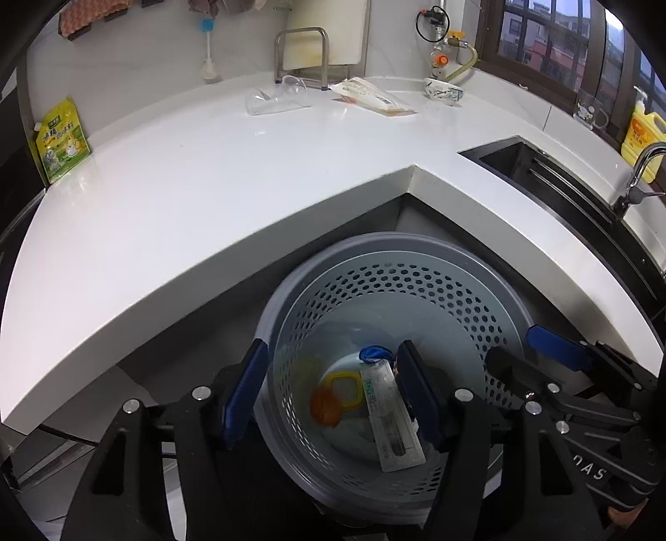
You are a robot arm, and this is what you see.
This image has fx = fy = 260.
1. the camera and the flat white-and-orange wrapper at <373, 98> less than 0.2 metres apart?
Nope.
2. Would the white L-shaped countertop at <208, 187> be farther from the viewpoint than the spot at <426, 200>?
Nope.
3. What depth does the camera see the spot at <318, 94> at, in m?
0.442 metres.
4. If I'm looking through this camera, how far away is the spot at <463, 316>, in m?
0.286 metres.
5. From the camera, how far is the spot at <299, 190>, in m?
0.189 metres.
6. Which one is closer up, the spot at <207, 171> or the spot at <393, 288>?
The spot at <207, 171>.
